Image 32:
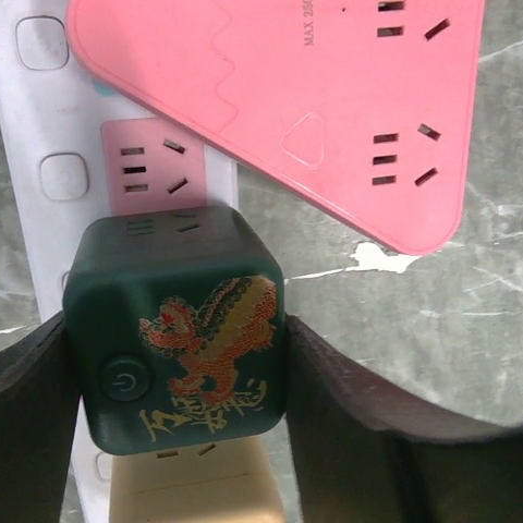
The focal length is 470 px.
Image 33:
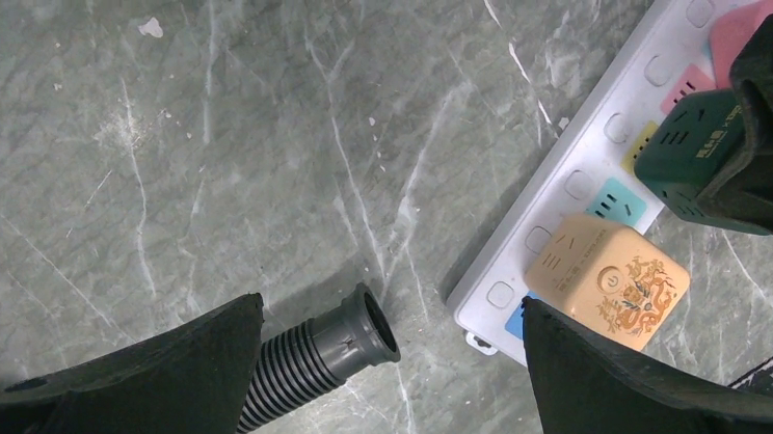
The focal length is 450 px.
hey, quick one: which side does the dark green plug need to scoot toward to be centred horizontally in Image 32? Right.
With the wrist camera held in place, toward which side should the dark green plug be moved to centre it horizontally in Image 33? Left.
